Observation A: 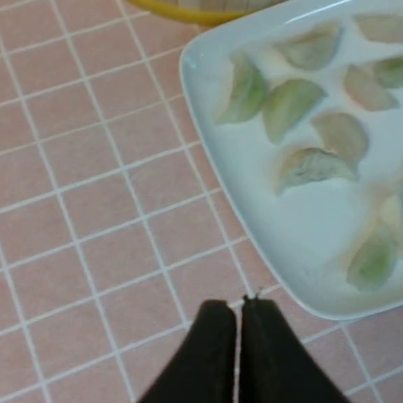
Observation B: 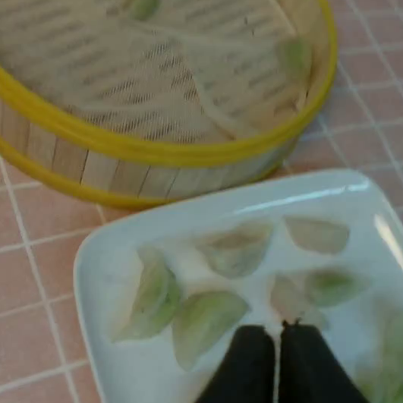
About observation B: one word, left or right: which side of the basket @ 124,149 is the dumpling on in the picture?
right
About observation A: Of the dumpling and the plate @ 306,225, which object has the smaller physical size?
the dumpling
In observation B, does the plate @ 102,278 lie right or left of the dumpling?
left
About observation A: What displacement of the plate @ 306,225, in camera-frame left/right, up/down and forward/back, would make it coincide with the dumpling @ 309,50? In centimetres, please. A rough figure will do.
right 1 centimetre, then up 13 centimetres, then forward 3 centimetres
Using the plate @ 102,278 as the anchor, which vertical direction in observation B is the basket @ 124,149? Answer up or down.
up
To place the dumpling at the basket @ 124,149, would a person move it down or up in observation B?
up
